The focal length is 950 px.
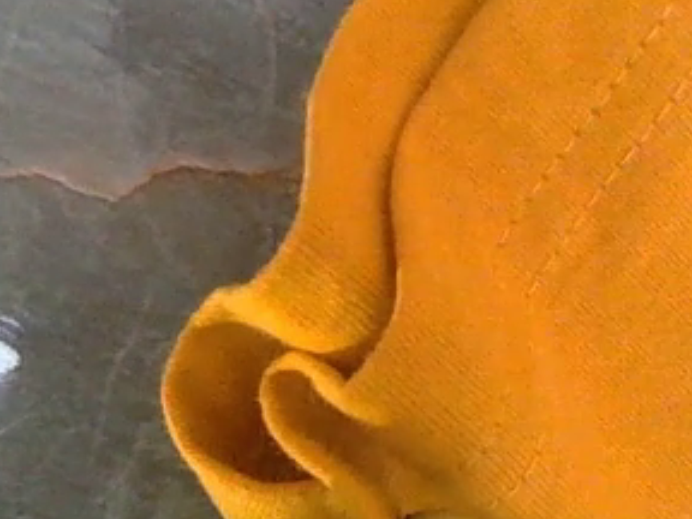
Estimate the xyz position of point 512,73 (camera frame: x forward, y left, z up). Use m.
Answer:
(0.095, -0.017, 0.019)

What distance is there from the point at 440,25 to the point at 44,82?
40mm

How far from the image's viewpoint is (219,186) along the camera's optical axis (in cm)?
9.8

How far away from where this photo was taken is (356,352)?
0.09 metres

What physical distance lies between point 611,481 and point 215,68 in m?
0.06

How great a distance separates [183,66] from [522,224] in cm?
3.8

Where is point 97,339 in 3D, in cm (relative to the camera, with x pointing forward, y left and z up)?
(10.1, 2.6, -0.8)

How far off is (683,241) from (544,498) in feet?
0.10

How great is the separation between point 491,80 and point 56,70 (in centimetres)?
4.4

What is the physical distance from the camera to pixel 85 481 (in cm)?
10.5

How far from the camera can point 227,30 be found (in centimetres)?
9.5

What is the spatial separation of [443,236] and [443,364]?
0.042 ft

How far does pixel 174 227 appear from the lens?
0.10 metres

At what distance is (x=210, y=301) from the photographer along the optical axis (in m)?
0.09

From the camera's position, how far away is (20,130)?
0.10 metres

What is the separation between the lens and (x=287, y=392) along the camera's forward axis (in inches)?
3.65

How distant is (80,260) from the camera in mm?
99

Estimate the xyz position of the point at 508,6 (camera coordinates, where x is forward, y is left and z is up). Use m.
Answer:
(0.094, -0.016, 0.026)
